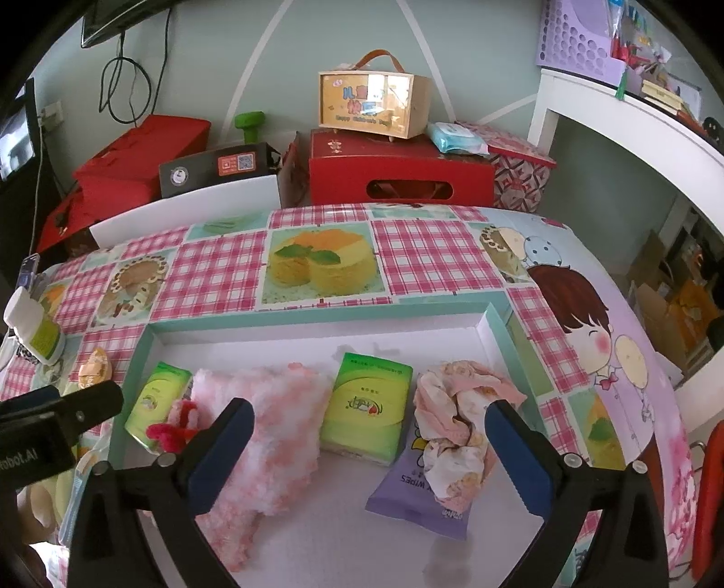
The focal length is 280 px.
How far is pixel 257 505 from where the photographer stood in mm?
105

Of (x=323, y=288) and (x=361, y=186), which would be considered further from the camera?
(x=361, y=186)

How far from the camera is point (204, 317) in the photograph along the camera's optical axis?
0.188m

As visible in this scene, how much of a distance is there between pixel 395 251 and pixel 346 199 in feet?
0.591

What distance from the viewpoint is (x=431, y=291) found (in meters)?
0.253

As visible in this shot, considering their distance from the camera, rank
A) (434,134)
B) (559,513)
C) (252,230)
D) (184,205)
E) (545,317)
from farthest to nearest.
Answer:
(434,134), (184,205), (252,230), (545,317), (559,513)

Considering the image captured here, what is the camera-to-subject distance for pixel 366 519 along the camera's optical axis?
0.132 meters

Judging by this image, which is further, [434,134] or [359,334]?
[434,134]

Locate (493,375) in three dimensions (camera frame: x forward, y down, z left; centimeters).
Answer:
(17.4, 3.9, -8.6)

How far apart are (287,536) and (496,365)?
0.622ft

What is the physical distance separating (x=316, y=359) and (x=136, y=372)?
0.151 meters

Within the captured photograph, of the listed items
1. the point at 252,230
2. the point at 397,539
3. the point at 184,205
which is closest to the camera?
the point at 397,539

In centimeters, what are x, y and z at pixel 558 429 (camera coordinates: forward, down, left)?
(16.7, 8.5, -14.9)

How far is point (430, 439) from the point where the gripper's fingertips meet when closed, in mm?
45

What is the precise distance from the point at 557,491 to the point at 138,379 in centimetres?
25.8

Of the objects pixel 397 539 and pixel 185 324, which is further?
pixel 185 324

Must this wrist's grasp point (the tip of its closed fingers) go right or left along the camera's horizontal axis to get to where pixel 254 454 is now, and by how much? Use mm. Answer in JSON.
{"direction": "left", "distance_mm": 54}

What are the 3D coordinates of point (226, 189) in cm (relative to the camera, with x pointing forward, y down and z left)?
(33.9, -19.1, 20.6)

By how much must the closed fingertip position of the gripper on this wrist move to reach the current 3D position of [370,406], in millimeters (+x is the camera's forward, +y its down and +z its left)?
(28, 14, -1)

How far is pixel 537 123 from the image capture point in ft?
1.514

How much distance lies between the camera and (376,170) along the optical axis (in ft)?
1.302

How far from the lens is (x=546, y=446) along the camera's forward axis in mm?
68

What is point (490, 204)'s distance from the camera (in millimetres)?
449

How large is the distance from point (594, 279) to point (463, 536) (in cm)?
33.8

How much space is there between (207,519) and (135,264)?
330 mm

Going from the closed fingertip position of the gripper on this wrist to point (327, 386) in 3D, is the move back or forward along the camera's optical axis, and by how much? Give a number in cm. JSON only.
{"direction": "forward", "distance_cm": 2.0}

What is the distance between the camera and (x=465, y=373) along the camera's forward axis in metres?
0.164
